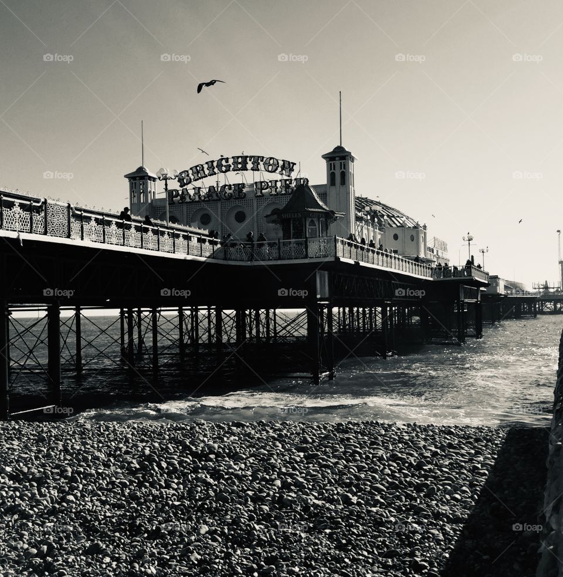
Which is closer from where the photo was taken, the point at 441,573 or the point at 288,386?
the point at 441,573

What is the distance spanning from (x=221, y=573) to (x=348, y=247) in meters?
21.9

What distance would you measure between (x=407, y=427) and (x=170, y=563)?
35.8 feet

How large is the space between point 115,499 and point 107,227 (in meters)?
10.9

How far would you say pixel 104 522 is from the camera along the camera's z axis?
1041 centimetres

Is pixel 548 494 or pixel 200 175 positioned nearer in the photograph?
pixel 548 494

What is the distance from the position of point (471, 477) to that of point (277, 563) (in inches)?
230

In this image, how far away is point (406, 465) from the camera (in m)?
13.5

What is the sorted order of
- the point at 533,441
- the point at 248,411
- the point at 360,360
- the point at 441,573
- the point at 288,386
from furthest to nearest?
the point at 360,360
the point at 288,386
the point at 248,411
the point at 533,441
the point at 441,573

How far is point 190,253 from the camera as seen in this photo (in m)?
24.5

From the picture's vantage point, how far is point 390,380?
32.6 metres

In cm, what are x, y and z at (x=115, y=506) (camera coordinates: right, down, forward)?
(-336, 441, 1112)

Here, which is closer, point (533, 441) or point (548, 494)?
point (548, 494)

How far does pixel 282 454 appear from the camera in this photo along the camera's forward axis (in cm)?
1434

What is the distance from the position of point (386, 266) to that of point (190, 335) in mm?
26478

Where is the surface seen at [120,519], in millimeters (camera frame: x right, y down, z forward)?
(-3085, 4416, 10547)

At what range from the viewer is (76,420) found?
68.3 feet

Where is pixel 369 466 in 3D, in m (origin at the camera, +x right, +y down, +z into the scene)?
(2.11, 4.26, 13.19)

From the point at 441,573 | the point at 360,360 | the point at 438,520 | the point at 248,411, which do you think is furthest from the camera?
the point at 360,360

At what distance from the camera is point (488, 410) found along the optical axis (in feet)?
75.2

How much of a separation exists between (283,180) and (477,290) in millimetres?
31891

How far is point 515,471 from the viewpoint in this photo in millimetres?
13188

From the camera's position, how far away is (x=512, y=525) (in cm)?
1012
